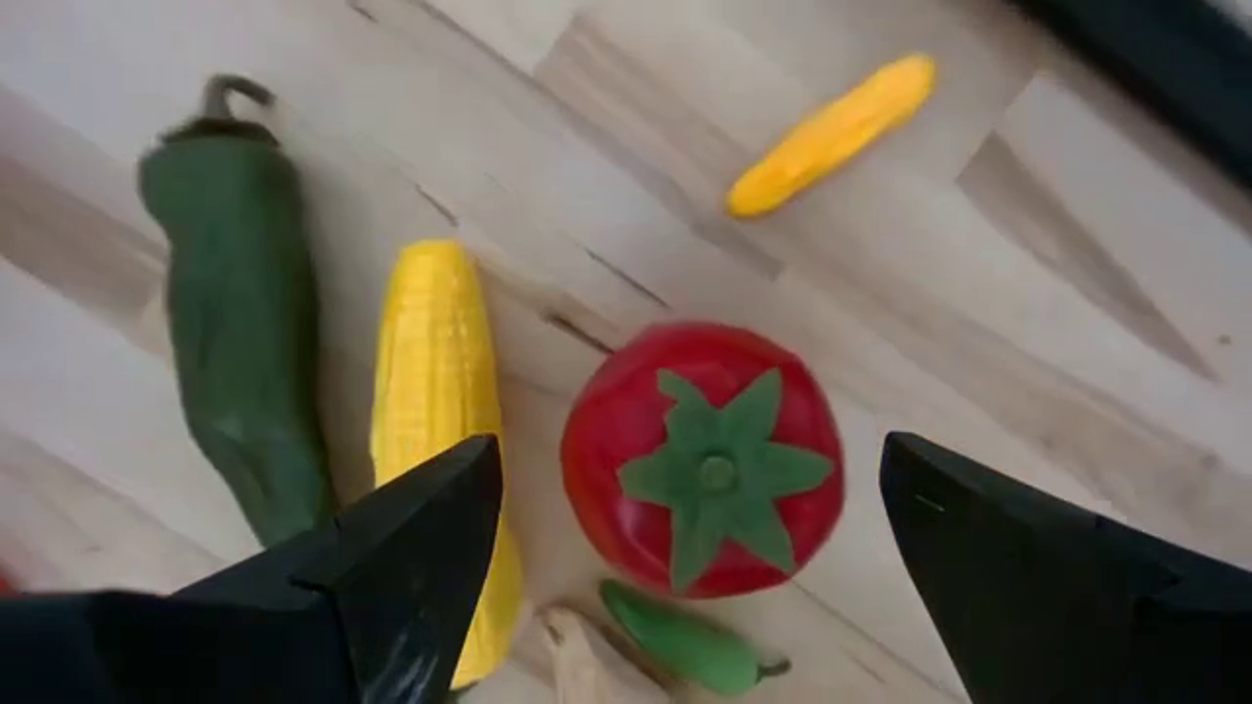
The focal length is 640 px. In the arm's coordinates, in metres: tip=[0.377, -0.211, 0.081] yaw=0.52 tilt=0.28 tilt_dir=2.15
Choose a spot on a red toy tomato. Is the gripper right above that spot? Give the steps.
Red toy tomato: at (701, 452)
Where the gripper would land: (687, 438)
Offset right in the image ≈ 0.003 m
Offset up in the image ≈ -0.003 m
Image right, in the arm's axes = (cos(yaw), sin(yaw)) = (cos(0.52), sin(0.52)) = (0.868, 0.497)
Image up, in the arm's axes = (-sin(yaw), cos(yaw)) = (-0.497, 0.868)
Move = offset right × image right + offset up × image up = 0.003 × (0.868, 0.497) + (-0.003) × (-0.497, 0.868) = (0.004, -0.001) m
Goal = tip + move = (0.377, -0.211) + (0.004, -0.001) = (0.381, -0.212) m
Length of the move = √(0.004² + (-0.001)²) = 0.004 m
Lined up (within 0.02 m)? 0.004 < 0.02, so yes
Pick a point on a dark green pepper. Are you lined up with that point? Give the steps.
Dark green pepper: at (220, 184)
Where the gripper would land: (687, 438)
Offset right in the image ≈ -0.115 m
Offset up in the image ≈ 0.057 m
Image right, in the arm's axes = (cos(yaw), sin(yaw)) = (cos(0.52), sin(0.52)) = (0.868, 0.497)
Image up, in the arm's axes = (-sin(yaw), cos(yaw)) = (-0.497, 0.868)
Move = offset right × image right + offset up × image up = -0.115 × (0.868, 0.497) + 0.057 × (-0.497, 0.868) = (-0.128, -0.008) m
Goal = tip + move = (0.377, -0.211) + (-0.128, -0.008) = (0.249, -0.219) m
Length of the move = √((-0.128)² + (-0.008)²) = 0.128 m
Lined up (within 0.02 m)? 0.128 ≥ 0.02, so no
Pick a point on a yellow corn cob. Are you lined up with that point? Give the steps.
Yellow corn cob: at (437, 401)
Where the gripper would land: (687, 438)
Offset right in the image ≈ -0.062 m
Offset up in the image ≈ 0.002 m
Image right, in the arm's axes = (cos(yaw), sin(yaw)) = (cos(0.52), sin(0.52)) = (0.868, 0.497)
Image up, in the arm's axes = (-sin(yaw), cos(yaw)) = (-0.497, 0.868)
Move = offset right × image right + offset up × image up = -0.062 × (0.868, 0.497) + 0.002 × (-0.497, 0.868) = (-0.055, -0.029) m
Goal = tip + move = (0.377, -0.211) + (-0.055, -0.029) = (0.322, -0.240) m
Length of the move = √((-0.055)² + (-0.029)²) = 0.062 m
Lined up (within 0.02 m)? 0.062 ≥ 0.02, so no
